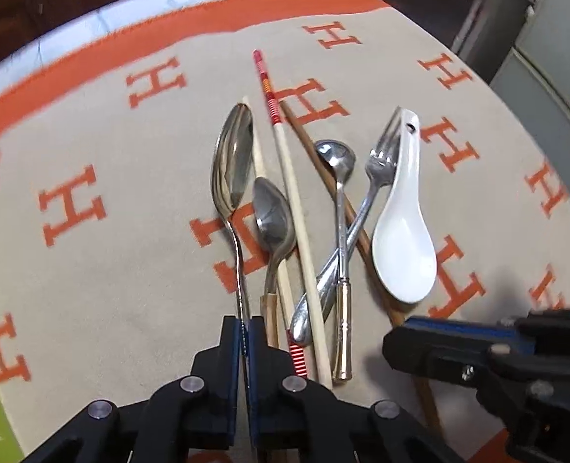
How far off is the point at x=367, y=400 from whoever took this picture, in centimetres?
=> about 13.1 centimetres
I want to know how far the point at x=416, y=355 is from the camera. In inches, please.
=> about 3.9 inches
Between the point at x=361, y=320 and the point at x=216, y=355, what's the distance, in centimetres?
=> about 8.3 centimetres
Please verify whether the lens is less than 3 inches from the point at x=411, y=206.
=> no
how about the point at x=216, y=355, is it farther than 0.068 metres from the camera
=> yes
